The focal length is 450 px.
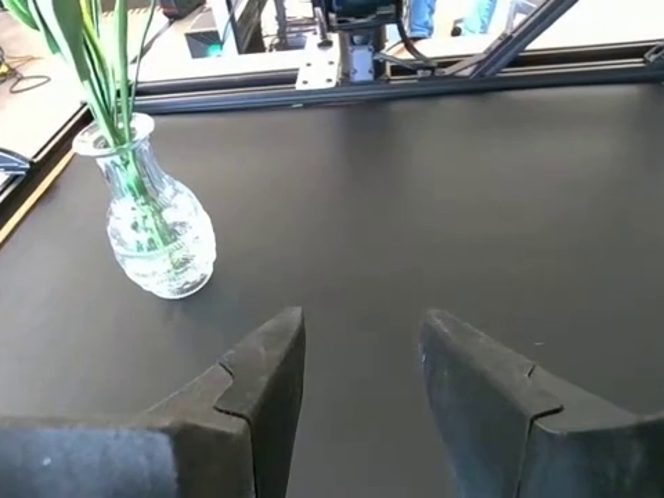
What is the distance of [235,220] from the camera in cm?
40.7

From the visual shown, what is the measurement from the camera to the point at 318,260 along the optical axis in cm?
35.9

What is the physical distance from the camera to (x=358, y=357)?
0.954 ft

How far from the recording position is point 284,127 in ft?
1.685

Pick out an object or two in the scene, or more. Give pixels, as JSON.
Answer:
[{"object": "clear glass vase", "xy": [159, 240]}]

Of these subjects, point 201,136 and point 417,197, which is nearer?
point 417,197

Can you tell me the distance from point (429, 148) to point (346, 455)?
311 millimetres

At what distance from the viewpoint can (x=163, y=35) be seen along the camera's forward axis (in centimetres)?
330.3

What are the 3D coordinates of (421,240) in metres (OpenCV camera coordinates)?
(0.072, -0.007, 0.363)

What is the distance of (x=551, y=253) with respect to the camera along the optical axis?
0.338 metres

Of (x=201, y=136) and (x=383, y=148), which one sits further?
(x=201, y=136)

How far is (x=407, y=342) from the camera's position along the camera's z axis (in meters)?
0.296

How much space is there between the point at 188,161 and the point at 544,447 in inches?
19.05

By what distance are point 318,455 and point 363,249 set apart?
16.4cm

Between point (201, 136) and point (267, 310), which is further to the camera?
point (201, 136)

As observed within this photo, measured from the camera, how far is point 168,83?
60.2 centimetres

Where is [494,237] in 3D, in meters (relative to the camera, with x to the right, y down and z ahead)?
(0.128, -0.009, 0.356)

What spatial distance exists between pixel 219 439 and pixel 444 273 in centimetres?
30.5
